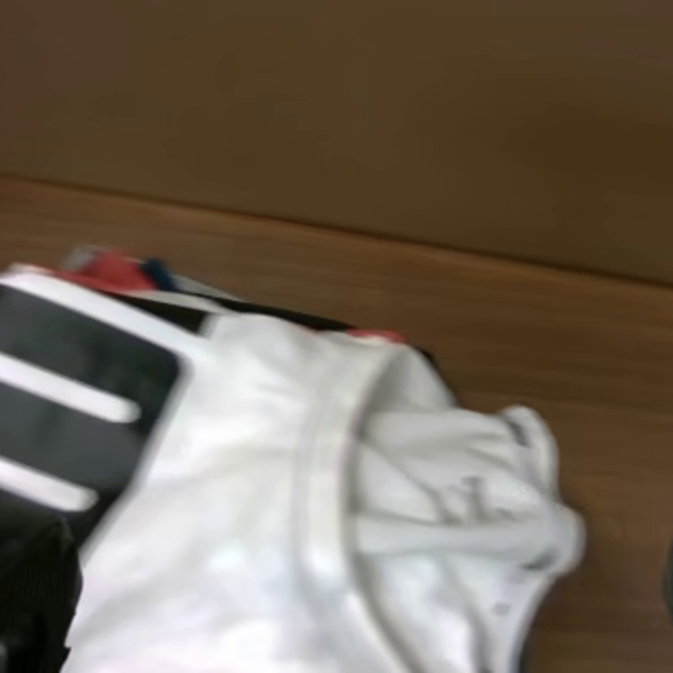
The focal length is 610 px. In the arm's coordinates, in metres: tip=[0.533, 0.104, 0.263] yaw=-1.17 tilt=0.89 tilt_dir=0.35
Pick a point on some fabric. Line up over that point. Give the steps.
Fabric: at (324, 524)
Spot straight below the gripper: (347, 587)
Error right in the picture ~ -0.009 m
Error up in the picture ~ 0.020 m
Picture right, in the arm's axes = (cos(yaw), sin(yaw)) = (cos(-1.17), sin(-1.17)) = (0.390, -0.921)
Picture up, in the arm's axes = (-sin(yaw), cos(yaw)) = (0.921, 0.390)
Move = error right * picture right + error up * picture up = -0.009 * (0.390, -0.921) + 0.020 * (0.921, 0.390) = (0.015, 0.016) m
New position = tip + move = (0.533, 0.104) + (0.015, 0.016) = (0.548, 0.120) m
Distance to move = sqrt(0.015**2 + 0.016**2) = 0.022 m
Lined up to begin with (within 0.02 m)? 0.022 >= 0.02, so no
